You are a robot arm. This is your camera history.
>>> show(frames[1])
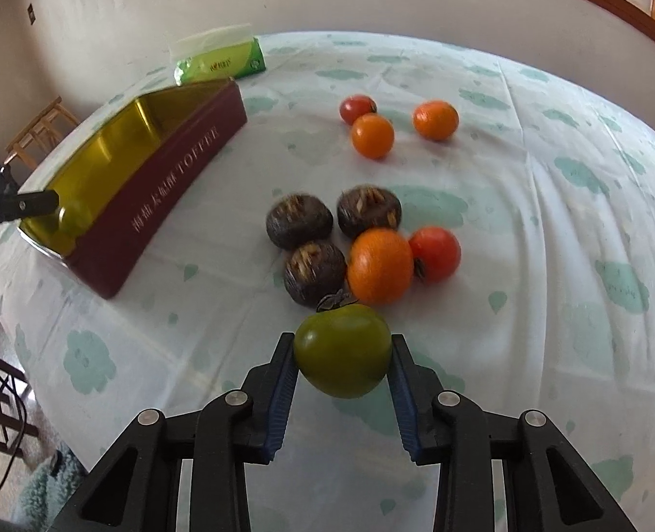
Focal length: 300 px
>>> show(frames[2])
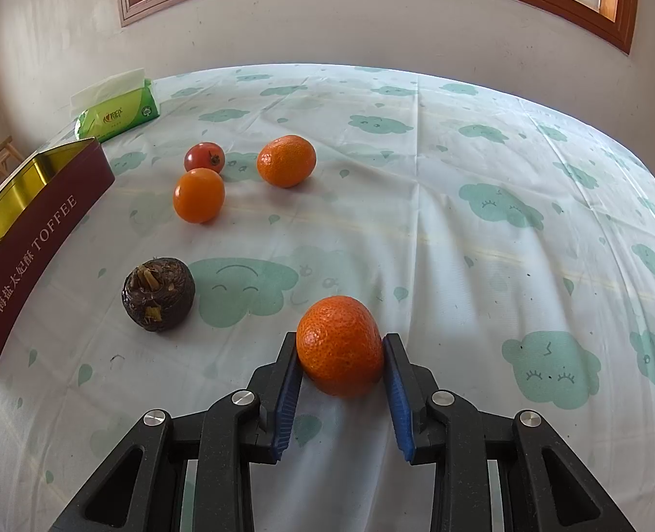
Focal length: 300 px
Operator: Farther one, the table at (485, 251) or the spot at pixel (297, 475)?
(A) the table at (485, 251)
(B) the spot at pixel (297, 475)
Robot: A
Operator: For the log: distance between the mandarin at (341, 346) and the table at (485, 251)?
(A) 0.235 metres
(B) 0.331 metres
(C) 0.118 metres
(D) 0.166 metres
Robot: C
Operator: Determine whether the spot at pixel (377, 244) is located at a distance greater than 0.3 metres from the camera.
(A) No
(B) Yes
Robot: A
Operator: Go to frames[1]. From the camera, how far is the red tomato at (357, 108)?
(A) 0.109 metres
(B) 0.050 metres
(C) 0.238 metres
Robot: C
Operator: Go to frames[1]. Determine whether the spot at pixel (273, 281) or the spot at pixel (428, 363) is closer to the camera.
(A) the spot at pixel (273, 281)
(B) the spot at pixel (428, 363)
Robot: B
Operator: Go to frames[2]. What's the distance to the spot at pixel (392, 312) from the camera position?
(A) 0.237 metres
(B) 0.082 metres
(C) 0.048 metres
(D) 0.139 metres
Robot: D
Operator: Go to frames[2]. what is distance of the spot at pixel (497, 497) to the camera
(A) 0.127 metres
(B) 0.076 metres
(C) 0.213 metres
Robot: B
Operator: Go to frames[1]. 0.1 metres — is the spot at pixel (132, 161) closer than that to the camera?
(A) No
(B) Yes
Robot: A
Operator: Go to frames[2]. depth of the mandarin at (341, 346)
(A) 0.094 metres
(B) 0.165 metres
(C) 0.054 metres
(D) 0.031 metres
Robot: A
